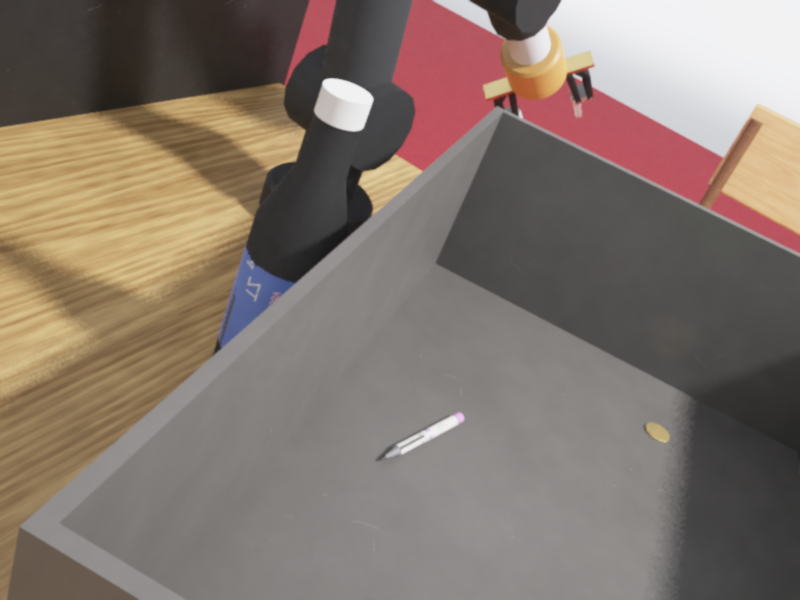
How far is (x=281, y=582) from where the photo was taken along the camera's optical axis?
1.581 ft

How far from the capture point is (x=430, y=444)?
2.045ft

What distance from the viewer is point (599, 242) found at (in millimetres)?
782

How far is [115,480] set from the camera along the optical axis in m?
0.296

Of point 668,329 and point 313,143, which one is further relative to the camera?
point 668,329

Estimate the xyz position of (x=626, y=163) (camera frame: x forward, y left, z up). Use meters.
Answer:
(4.026, -1.066, 0.643)

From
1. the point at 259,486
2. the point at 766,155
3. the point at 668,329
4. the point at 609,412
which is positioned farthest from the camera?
the point at 766,155

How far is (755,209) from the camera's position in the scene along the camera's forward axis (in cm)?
190.5

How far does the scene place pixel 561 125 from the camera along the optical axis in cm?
415.2

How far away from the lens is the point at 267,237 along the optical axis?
0.515 meters

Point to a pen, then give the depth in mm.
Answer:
(424,436), 616 mm

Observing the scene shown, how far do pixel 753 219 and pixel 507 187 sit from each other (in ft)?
11.782

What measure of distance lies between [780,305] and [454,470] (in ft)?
1.134

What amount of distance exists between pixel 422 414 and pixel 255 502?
16.8cm

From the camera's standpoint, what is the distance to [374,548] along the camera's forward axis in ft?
1.724

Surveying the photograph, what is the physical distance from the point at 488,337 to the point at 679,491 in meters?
0.206

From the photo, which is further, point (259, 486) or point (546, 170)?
point (546, 170)

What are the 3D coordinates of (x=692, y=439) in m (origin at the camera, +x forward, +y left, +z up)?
(0.752, -0.257, -0.123)
